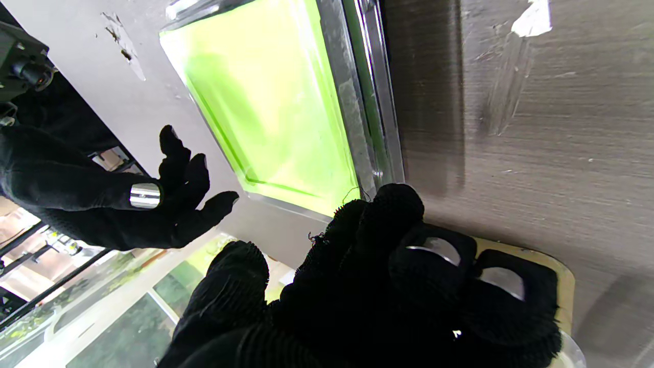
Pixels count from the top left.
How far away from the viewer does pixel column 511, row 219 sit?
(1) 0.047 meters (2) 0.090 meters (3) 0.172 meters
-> 3
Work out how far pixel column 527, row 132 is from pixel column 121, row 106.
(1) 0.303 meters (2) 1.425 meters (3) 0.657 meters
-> 3
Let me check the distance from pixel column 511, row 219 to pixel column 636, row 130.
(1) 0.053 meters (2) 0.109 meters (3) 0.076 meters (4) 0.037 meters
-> 3
